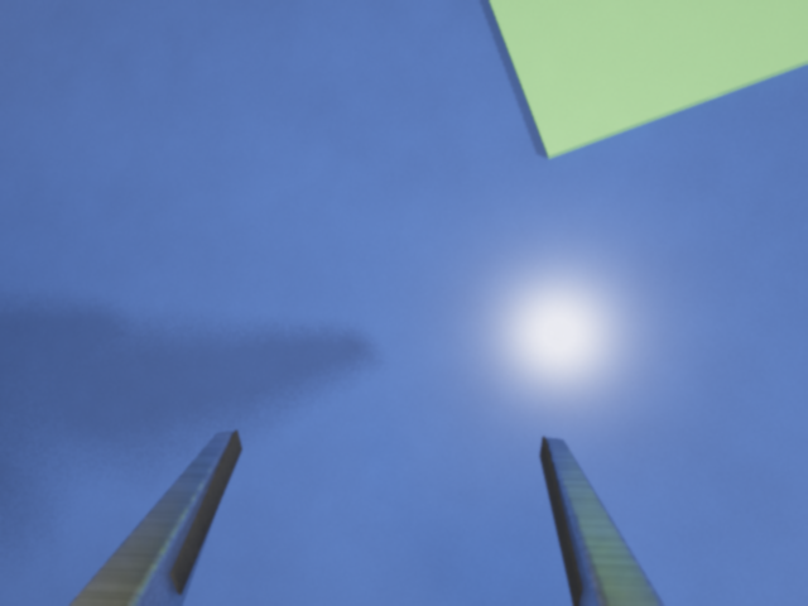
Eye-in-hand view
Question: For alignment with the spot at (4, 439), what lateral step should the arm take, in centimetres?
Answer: 15.4 centimetres to the left to line up with the spot at (4, 439).

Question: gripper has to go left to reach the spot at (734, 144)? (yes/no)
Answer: no

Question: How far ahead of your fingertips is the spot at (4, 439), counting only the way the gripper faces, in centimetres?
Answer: I'd say 5.4 centimetres.

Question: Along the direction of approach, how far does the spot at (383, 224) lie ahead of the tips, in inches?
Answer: Looks like 3.2 inches.

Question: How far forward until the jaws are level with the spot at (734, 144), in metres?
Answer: Around 0.077 metres to go.

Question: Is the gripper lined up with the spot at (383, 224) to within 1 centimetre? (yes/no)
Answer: no

